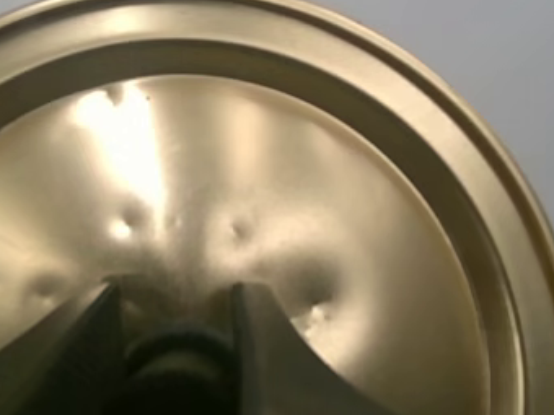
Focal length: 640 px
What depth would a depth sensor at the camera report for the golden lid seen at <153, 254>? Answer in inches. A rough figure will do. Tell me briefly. 5 in from the camera.
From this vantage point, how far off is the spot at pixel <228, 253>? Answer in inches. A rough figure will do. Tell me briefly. It's about 5 in away.
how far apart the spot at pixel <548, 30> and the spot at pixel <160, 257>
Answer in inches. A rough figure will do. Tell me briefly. About 11 in apart.
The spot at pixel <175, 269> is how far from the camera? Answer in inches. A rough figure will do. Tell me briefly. Estimated at 5 in.
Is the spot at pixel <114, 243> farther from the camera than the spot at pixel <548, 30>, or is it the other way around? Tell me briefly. The spot at pixel <548, 30> is more distant.
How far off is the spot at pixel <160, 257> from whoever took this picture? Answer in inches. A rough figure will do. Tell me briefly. Approximately 5 in.
